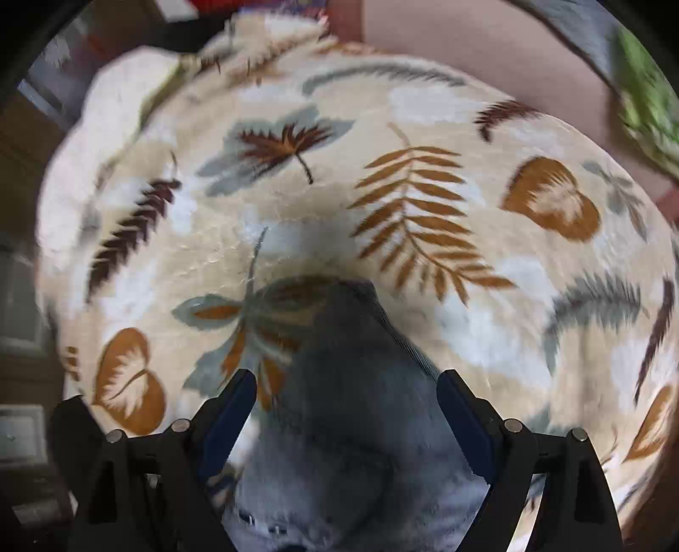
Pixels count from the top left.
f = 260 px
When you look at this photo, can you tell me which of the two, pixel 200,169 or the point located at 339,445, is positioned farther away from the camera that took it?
pixel 200,169
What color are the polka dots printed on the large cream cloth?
It has leaves printed on it, not polka dots.
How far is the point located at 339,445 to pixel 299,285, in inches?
4.7 inches
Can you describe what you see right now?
I see my two gripper fingers over a crumpled dark grey fabric item, which lies on a cream cloth printed with brown, orange and grey-green leaves.
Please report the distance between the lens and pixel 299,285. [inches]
7.9 inches
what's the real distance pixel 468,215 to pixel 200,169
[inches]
11.0 inches
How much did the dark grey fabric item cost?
I can't tell what it cost from a photo.
